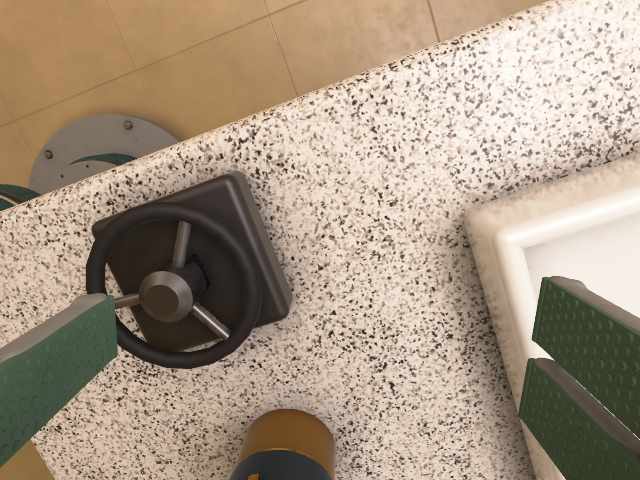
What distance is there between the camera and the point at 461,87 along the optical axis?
12.44 inches

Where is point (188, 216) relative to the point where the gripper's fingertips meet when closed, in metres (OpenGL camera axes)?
(-0.085, 0.054, -0.103)

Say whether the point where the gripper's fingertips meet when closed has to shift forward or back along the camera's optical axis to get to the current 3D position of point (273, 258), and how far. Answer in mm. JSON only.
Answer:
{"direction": "forward", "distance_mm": 165}

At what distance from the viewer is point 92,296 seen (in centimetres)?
16.3

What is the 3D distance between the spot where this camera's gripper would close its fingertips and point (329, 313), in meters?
0.199

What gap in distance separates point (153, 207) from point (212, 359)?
0.112m

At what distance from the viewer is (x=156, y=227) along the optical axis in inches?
12.39

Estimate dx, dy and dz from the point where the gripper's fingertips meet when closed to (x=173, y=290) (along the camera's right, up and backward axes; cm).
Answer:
(-9.4, 0.7, -10.1)

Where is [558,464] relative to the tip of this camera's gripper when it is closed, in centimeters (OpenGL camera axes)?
(8.1, -3.8, 2.5)

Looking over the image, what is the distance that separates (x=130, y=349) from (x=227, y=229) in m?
0.114

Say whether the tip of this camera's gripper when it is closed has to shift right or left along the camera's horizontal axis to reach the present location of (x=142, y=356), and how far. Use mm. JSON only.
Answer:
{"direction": "left", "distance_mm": 126}

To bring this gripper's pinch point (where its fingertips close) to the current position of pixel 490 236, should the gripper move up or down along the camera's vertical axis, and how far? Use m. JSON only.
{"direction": "up", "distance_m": 0.041}

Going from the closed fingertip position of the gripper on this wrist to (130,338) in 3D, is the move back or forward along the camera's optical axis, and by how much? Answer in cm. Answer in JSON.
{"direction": "forward", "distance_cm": 13.2}

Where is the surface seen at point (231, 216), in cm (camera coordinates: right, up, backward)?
(-6.4, 1.7, -31.0)

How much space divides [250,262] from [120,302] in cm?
9.6

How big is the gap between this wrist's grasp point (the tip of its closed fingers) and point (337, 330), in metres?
0.206

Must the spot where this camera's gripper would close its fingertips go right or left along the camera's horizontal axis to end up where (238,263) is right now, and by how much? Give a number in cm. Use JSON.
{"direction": "left", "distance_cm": 5.4}

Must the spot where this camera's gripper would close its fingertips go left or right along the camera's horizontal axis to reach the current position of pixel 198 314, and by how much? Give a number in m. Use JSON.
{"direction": "left", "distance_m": 0.084}

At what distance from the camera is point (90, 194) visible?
353mm

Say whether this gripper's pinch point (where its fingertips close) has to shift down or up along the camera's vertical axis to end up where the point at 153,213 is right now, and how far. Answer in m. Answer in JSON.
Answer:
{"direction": "up", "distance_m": 0.056}
